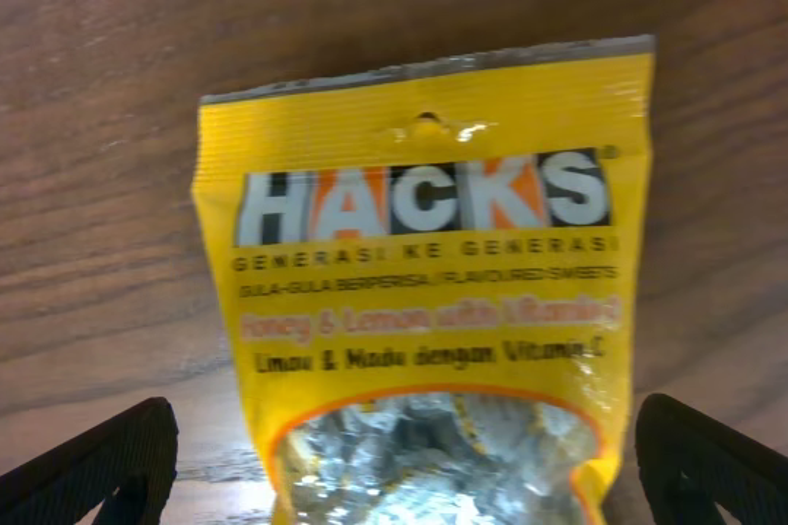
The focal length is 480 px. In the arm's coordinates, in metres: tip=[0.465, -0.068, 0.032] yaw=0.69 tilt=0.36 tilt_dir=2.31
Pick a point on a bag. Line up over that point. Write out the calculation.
Bag: at (420, 190)
Spot straight below the gripper: (398, 417)
Gap right in the picture ≈ 0.005 m
Gap up in the picture ≈ 0.050 m
Picture right, in the arm's axes = (cos(yaw), sin(yaw)) = (cos(0.69), sin(0.69)) = (0.771, 0.637)
Picture up, in the arm's axes = (-sin(yaw), cos(yaw)) = (-0.637, 0.771)
Move = gap right × picture right + gap up × picture up = 0.005 × (0.771, 0.637) + 0.050 × (-0.637, 0.771) = (-0.028, 0.042) m
New position = tip + move = (0.465, -0.068) + (-0.028, 0.042) = (0.437, -0.026) m
Distance to move = √((-0.028)² + 0.042²) = 0.050 m
Lined up before the move (within 0.02 m)? 0.050 ≥ 0.02, so no
